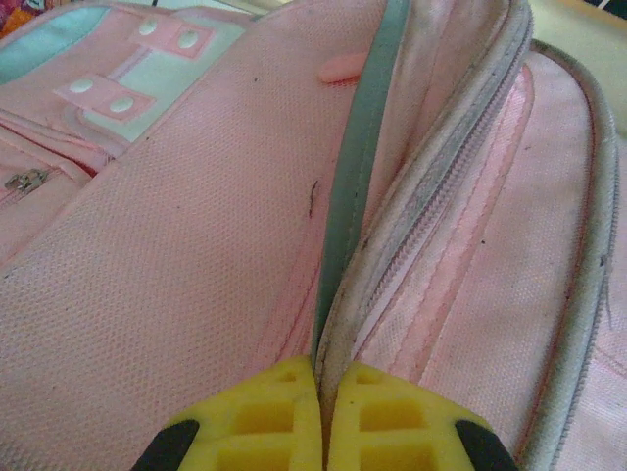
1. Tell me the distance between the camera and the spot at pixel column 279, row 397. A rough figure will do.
3 inches.
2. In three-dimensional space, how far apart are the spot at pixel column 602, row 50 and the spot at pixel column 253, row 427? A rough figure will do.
23 inches.
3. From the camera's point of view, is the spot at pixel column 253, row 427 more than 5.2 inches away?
No.
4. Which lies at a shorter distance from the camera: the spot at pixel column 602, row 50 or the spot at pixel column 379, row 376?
The spot at pixel column 379, row 376.
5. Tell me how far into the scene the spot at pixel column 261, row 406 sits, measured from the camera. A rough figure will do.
3 inches.
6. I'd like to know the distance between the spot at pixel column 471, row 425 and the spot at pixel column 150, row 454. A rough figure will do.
2 inches.
